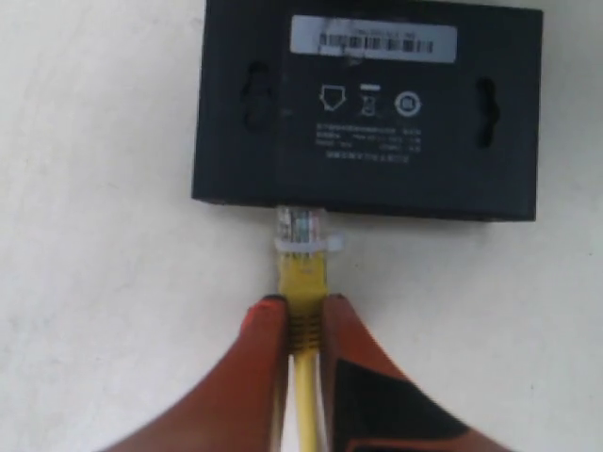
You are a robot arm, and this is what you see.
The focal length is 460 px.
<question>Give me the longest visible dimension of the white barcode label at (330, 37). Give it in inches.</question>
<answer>1.5</answer>
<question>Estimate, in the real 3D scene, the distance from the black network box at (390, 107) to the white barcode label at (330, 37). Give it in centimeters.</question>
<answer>2.1</answer>
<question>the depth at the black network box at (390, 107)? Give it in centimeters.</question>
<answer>10.6</answer>
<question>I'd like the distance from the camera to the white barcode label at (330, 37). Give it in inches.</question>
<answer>4.2</answer>
